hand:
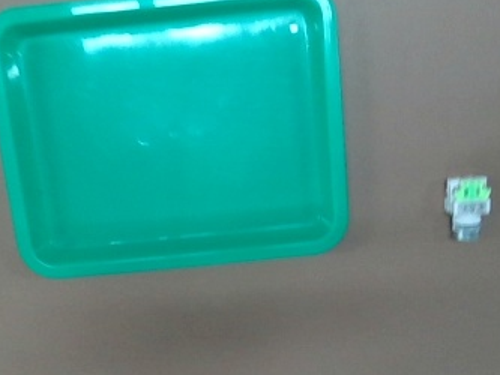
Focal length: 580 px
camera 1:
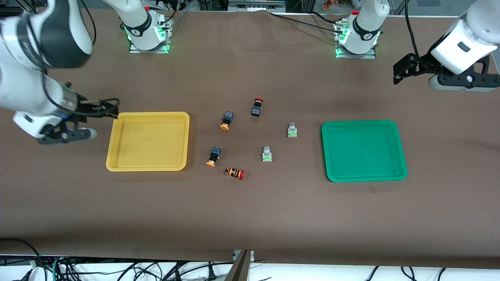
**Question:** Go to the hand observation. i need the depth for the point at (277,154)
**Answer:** 23.3 inches.

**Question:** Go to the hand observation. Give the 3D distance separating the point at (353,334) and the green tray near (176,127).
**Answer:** 11.7 inches.

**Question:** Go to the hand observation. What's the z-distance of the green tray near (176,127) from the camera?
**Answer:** 23.0 inches.

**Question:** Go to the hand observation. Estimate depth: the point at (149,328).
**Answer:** 24.8 inches.

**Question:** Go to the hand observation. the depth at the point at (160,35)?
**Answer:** 22.3 inches.

